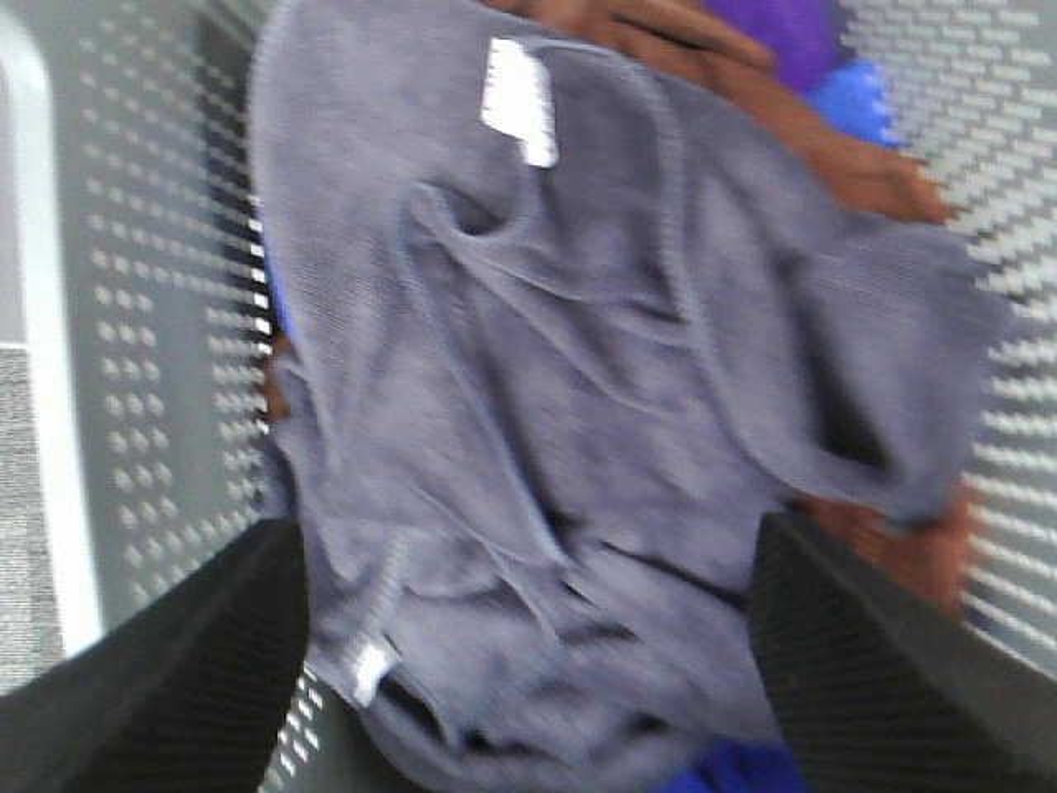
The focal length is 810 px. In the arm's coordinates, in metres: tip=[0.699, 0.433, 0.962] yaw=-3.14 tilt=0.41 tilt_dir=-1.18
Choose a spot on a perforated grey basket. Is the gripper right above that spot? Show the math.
Perforated grey basket: pixel (151, 331)
Where the gripper would land: (589, 461)
Gap right in the image ≈ -0.133 m
Gap up in the image ≈ 0.040 m
Image right, in the arm's axes = (cos(yaw), sin(yaw)) = (cos(-3.14), sin(-3.14)) = (-1.000, -0.002)
Image up, in the arm's axes = (-sin(yaw), cos(yaw)) = (0.002, -1.000)
Move = gap right × image right + gap up × image up = -0.133 × (-1.000, -0.002) + 0.040 × (0.002, -1.000) = (0.133, -0.040) m
Target = tip + move = (0.699, 0.433) + (0.133, -0.040) = (0.832, 0.393) m
Length of the move = √(0.133² + (-0.040)²) = 0.139 m
Lined up (within 0.02 m)? 0.139 ≥ 0.02, so no
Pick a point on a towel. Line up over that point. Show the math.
Towel: pixel (562, 380)
Where the gripper would land: (589, 461)
Gap right in the image ≈ -0.010 m
Gap up in the image ≈ 0.027 m
Image right, in the arm's axes = (cos(yaw), sin(yaw)) = (cos(-3.14), sin(-3.14)) = (-1.000, -0.002)
Image up, in the arm's axes = (-sin(yaw), cos(yaw)) = (0.002, -1.000)
Move = gap right × image right + gap up × image up = -0.010 × (-1.000, -0.002) + 0.027 × (0.002, -1.000) = (0.010, -0.027) m
Target = tip + move = (0.699, 0.433) + (0.010, -0.027) = (0.709, 0.406) m
Length of the move = √(0.010² + (-0.027)²) = 0.029 m
Already lined up (within 0.02 m)? 0.029 ≥ 0.02, so no
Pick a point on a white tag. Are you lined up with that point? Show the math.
White tag: pixel (516, 99)
Where the gripper would land: (589, 461)
Gap right in the image ≈ -0.021 m
Gap up in the image ≈ 0.109 m
Image right, in the arm's axes = (cos(yaw), sin(yaw)) = (cos(-3.14), sin(-3.14)) = (-1.000, -0.002)
Image up, in the arm's axes = (-sin(yaw), cos(yaw)) = (0.002, -1.000)
Move = gap right × image right + gap up × image up = -0.021 × (-1.000, -0.002) + 0.109 × (0.002, -1.000) = (0.021, -0.109) m
Target = tip + move = (0.699, 0.433) + (0.021, -0.109) = (0.720, 0.324) m
Length of the move = √(0.021² + (-0.109)²) = 0.111 m
Lined up (within 0.02 m)? 0.111 ≥ 0.02, so no
